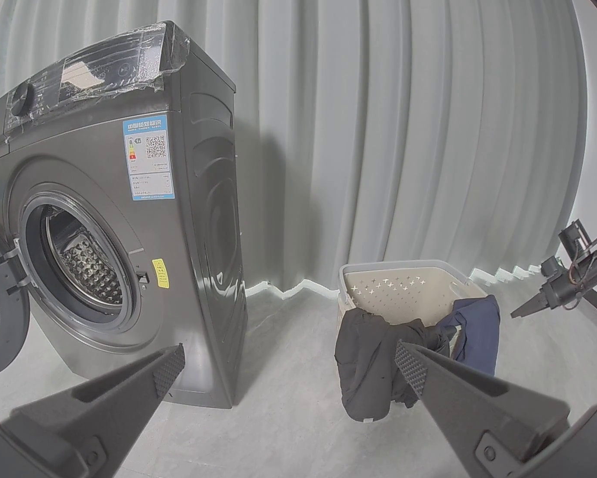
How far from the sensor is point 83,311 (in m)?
0.39

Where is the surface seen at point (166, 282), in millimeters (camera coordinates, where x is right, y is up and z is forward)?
(-213, -72, 325)

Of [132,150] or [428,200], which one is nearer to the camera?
[132,150]

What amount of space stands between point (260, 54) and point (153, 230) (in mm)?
775

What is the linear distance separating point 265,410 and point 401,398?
1.222 feet

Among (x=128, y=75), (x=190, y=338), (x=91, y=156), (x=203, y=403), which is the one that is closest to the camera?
(x=128, y=75)

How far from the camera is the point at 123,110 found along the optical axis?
0.21 metres

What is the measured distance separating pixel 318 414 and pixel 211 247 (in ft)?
1.80

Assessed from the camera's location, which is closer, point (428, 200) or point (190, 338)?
point (190, 338)

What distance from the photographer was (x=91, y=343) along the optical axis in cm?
39.9

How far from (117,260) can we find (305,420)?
2.002 ft

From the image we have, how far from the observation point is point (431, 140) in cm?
79.7

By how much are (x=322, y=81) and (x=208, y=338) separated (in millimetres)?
897

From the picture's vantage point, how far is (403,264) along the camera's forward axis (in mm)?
650

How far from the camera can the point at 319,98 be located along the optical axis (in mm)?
767

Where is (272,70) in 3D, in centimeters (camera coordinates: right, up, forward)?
(-8.5, 59.9, 67.3)

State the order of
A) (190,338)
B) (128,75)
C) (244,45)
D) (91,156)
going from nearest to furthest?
(128,75) → (91,156) → (190,338) → (244,45)

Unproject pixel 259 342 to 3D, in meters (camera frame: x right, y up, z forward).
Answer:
(-0.139, -0.385, 0.779)

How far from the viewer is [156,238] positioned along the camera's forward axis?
11.57 inches

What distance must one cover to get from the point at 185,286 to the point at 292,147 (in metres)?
0.61

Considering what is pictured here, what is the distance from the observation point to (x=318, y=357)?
72.8cm

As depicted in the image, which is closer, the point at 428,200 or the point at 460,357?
the point at 460,357

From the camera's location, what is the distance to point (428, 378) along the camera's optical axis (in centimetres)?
7.4
